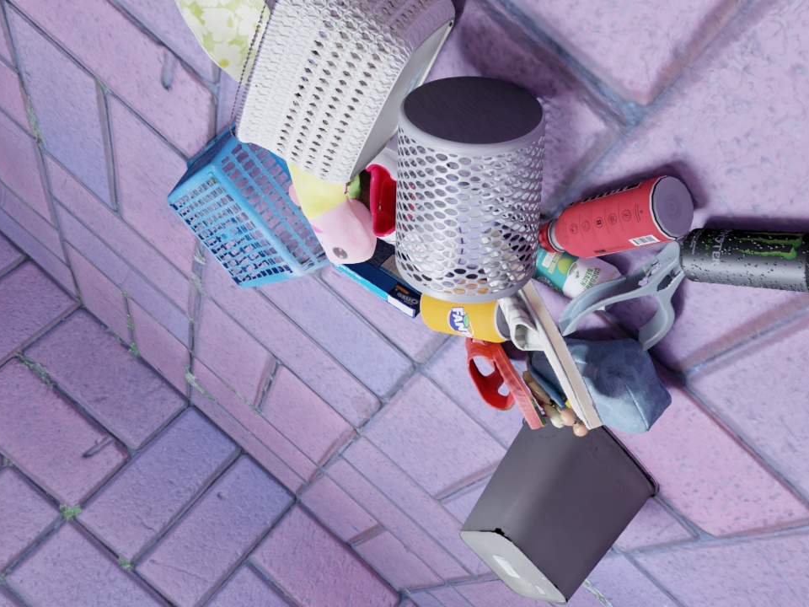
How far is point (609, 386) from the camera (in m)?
0.913
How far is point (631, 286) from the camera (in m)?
0.807
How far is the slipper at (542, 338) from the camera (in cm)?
90.3
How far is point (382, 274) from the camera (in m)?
1.099
